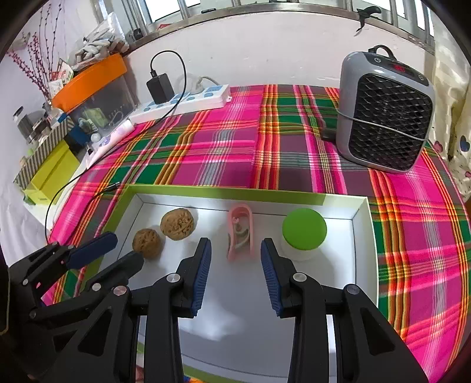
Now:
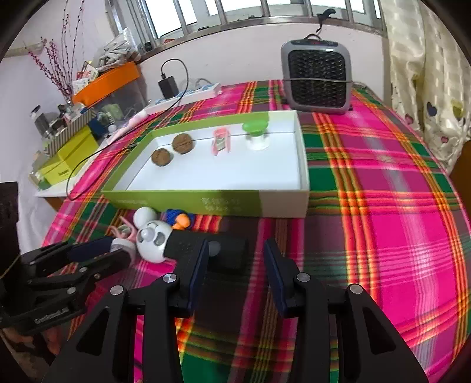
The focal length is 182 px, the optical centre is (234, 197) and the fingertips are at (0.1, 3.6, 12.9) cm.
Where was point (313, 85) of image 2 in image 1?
[384, 137]
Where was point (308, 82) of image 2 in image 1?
[381, 130]
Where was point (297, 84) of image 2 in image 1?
[362, 129]
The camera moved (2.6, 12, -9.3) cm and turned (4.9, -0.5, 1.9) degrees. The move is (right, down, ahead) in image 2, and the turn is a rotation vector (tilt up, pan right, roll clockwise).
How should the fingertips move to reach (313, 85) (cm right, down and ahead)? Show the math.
Same point in image 1: (384, 137)
Lens distortion: too large to triangulate
Depth ≈ 22.6 cm
Right of the camera ≈ 12.4 cm
Down from the camera ≈ -17.6 cm
Offset = (right, down, depth) - fingertips = (12.4, -17.6, 22.6) - (0.1, 3.6, 12.9) = (12.3, -21.2, 9.7) cm
Between the fingers? no
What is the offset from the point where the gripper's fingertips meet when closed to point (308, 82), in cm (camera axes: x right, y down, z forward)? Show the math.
Same point in image 1: (381, 130)
Lens distortion: too large to triangulate
Depth ≈ 22.5 cm
Right of the camera ≈ 11.7 cm
Down from the camera ≈ -18.2 cm
Offset = (right, down, depth) - fingertips = (11.7, -18.2, 22.5) - (0.1, 3.6, 12.9) = (11.6, -21.8, 9.6) cm
Between the fingers? no
